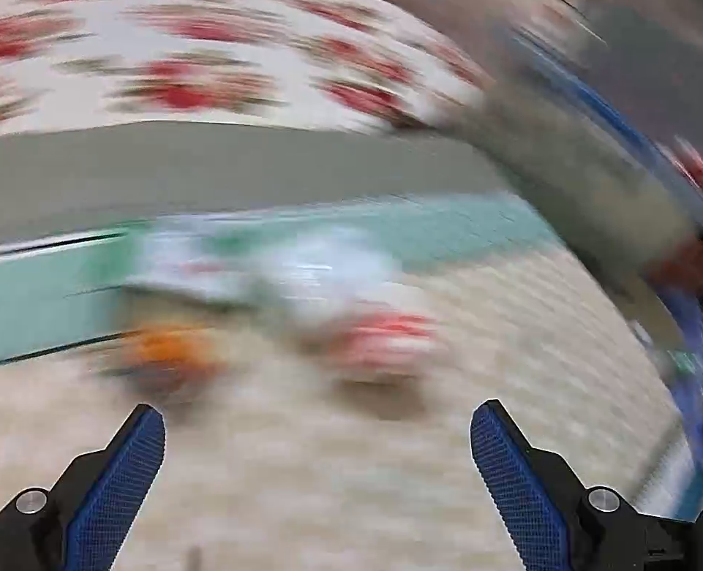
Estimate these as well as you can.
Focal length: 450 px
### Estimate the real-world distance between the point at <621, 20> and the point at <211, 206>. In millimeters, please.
666

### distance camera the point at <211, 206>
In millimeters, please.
340

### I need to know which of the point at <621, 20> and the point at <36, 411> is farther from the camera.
point at <621, 20>

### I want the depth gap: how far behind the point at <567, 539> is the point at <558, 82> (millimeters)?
490

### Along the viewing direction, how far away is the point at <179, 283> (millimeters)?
254

